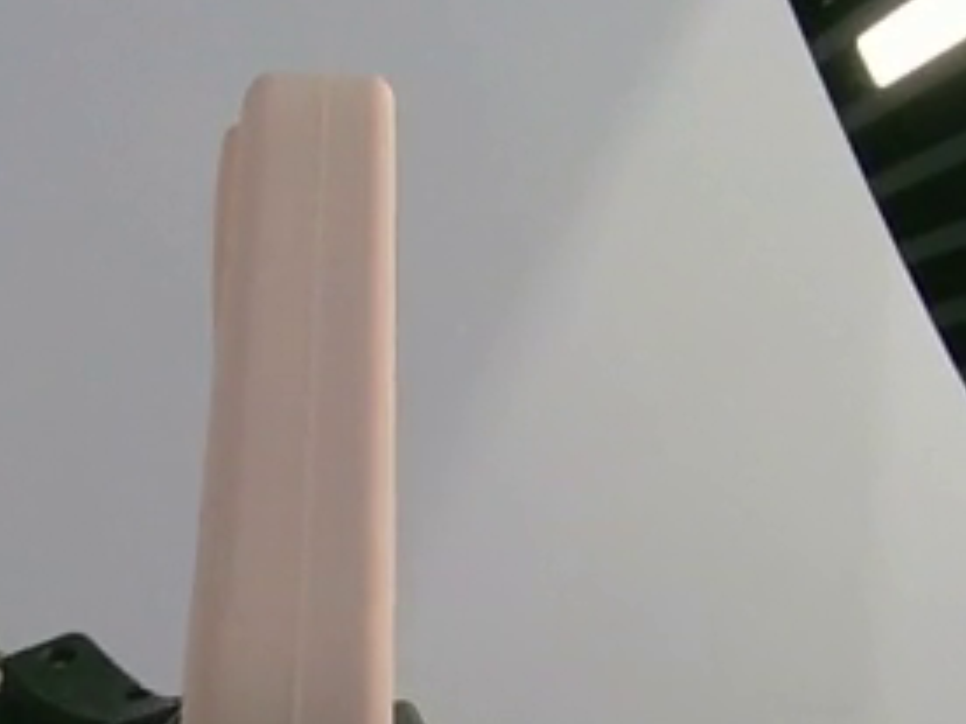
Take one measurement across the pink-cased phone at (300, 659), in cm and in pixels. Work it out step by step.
Actual span ~ 1.2 cm
Edge pixels: (188, 657), (391, 662)
Span in pixels = sqrt((391 - 188)**2 + (662 - 657)**2) = 203 px
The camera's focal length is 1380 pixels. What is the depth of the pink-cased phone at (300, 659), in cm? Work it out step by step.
Depth = focal length * actual span / span in pixels = 1380 * 1.2 / 203 = 8.2 cm
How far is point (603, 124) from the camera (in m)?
0.88
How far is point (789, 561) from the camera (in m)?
0.90
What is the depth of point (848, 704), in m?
0.91
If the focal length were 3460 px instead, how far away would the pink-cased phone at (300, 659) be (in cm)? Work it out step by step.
Depth = focal length * actual span / span in pixels = 3460 * 1.2 / 203 = 20.5 cm
